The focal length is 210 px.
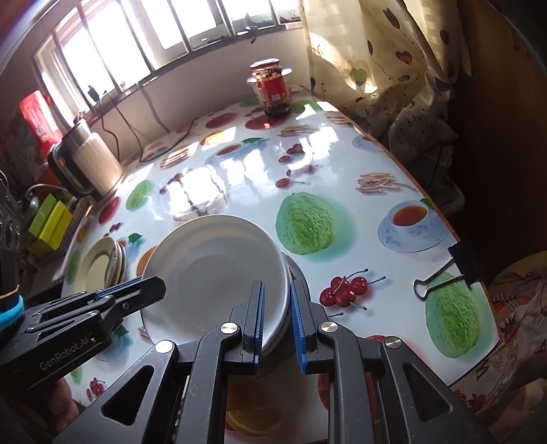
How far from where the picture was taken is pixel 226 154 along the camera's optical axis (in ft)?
1.257

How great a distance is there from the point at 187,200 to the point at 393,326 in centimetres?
33.6

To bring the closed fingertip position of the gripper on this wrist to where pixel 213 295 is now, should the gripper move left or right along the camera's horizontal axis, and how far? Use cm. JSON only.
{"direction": "left", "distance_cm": 4.7}

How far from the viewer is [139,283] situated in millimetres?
121

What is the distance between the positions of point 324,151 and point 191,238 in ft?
0.826

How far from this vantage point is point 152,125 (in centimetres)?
58.3

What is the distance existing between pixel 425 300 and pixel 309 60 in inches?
24.82

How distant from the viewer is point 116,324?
8.7 cm

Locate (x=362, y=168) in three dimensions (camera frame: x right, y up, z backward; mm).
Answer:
(127, 91, -271)

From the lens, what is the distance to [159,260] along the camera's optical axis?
0.149m

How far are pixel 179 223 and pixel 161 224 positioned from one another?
0.043 m

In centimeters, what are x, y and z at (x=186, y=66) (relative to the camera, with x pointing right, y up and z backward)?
(-26.9, 51.9, -46.1)

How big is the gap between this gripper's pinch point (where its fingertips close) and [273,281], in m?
0.006

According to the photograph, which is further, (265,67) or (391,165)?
(265,67)

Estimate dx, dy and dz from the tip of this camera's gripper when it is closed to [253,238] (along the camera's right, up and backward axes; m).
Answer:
(-0.015, 0.032, -0.017)

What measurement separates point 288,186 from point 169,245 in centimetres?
18.4

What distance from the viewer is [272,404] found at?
141 millimetres

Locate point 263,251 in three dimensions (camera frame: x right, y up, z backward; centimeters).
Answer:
(-0.7, -1.3, -14.1)

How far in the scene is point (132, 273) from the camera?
271 mm

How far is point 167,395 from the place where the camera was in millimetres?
45

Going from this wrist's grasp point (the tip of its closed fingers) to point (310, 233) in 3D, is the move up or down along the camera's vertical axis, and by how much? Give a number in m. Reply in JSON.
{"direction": "up", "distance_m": 0.035}

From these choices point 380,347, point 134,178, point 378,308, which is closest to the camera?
point 380,347

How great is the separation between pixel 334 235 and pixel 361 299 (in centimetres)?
7.7

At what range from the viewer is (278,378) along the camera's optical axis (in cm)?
15.6

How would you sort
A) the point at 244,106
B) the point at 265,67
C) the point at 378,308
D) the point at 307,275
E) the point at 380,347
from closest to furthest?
the point at 380,347, the point at 378,308, the point at 307,275, the point at 265,67, the point at 244,106

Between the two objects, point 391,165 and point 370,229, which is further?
point 391,165
